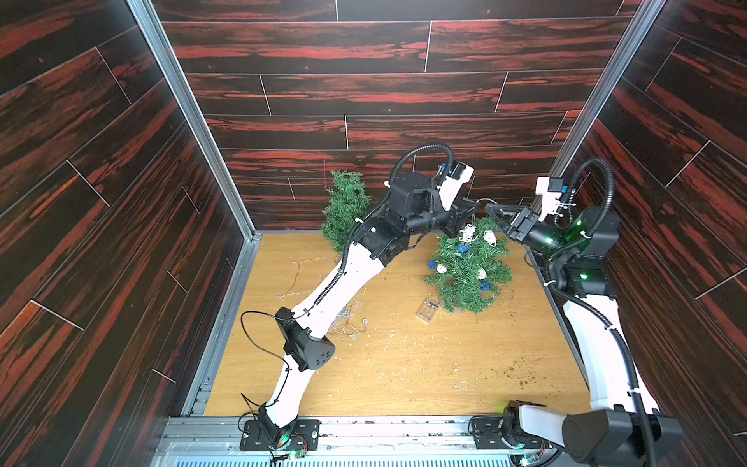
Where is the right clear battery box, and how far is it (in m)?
(428, 308), 0.984 m
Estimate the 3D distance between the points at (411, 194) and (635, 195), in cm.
64.1
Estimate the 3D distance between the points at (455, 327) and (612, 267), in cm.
46.8
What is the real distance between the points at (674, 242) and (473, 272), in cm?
42.5
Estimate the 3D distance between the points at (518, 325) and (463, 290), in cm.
32.9
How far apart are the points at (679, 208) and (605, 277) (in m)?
0.311
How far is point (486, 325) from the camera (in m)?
0.954
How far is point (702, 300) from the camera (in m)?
0.577
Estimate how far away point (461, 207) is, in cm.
55.9
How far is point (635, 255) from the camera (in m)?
0.718
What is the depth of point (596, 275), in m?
0.501
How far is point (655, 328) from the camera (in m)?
0.671
